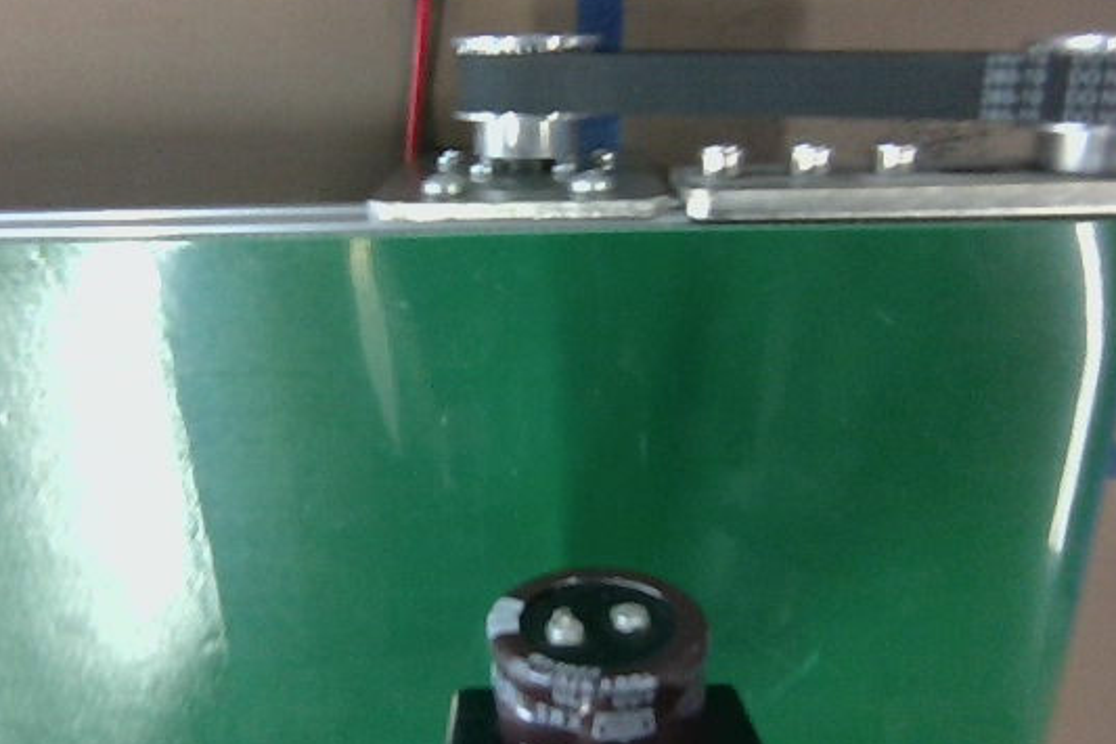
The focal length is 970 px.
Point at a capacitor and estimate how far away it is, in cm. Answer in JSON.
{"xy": [597, 650], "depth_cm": 13.1}
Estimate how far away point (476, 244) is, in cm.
15.2
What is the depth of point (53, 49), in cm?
20.9
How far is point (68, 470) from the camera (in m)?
0.17
